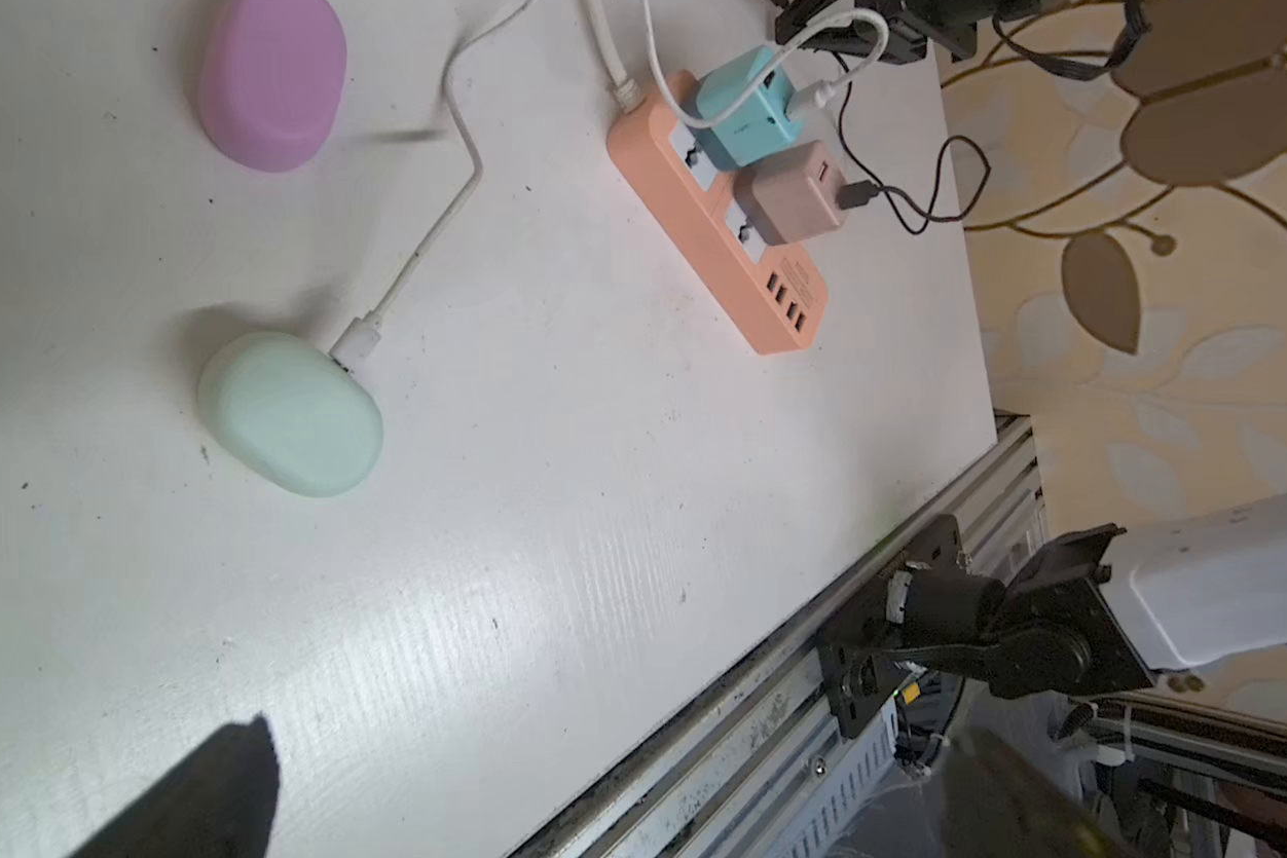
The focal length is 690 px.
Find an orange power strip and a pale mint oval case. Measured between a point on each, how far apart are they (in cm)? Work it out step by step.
Orange power strip: at (765, 281), depth ≈ 37.6 cm
Pale mint oval case: at (285, 409), depth ≈ 21.8 cm
Gap across the image ≈ 19.7 cm
Depth gap = 37.6 - 21.8 = 15.8 cm
Total distance = sqrt(gap across the image^2 + depth gap^2) = sqrt(19.7^2 + 15.8^2) = 25.3 cm
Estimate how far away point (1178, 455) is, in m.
0.614
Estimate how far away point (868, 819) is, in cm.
45.1
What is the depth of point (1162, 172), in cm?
58.0
